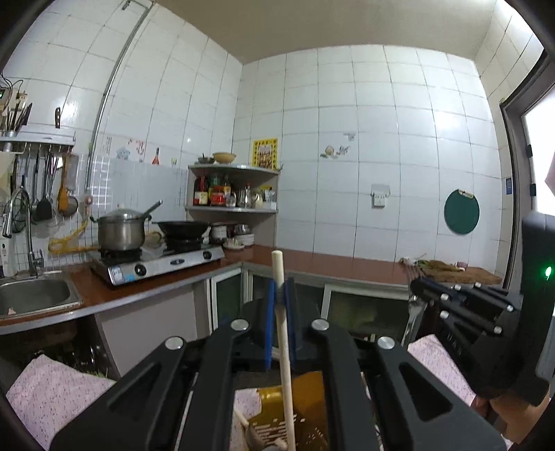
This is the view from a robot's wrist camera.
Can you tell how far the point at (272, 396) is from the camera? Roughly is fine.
Close to 16 cm.
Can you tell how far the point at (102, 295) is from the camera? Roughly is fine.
Close to 54 cm.
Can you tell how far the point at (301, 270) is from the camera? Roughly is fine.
Close to 115 cm.
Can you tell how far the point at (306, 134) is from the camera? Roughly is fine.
Close to 166 cm.
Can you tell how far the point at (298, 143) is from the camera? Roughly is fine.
Close to 169 cm.
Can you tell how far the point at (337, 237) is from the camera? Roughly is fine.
Close to 160 cm.
